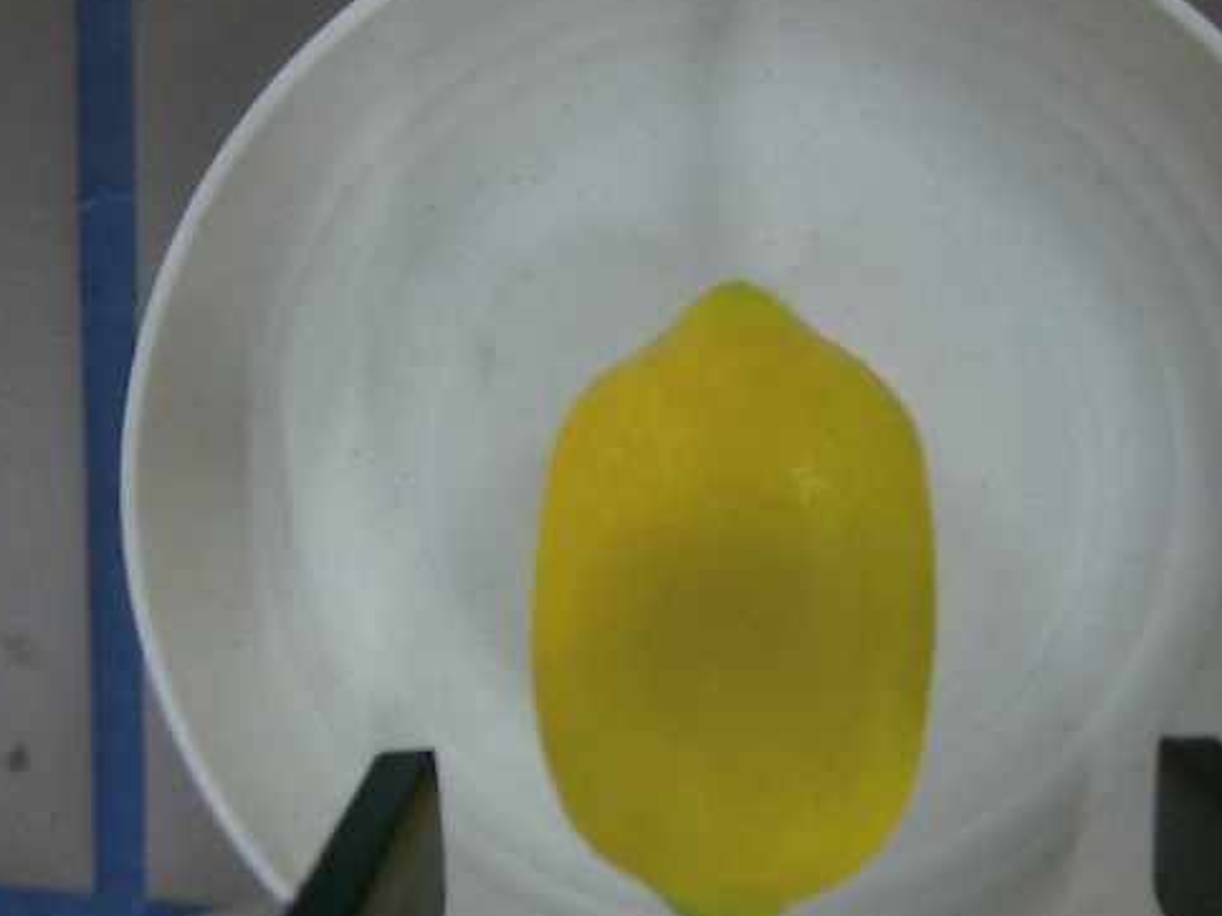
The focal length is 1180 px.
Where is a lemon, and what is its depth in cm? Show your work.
Pixel: (740, 598)
Opposite edges: (532, 612), (934, 612)
Size in pixels = 934 − 532 = 402 px
Physical size ≈ 5.4 cm
Distance = focal length × physical size ÷ size in pixels = 1180 × 5.4 ÷ 402 = 15.9 cm
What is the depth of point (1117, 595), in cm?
20.4
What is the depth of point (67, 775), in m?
0.219
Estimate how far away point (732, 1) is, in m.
0.186
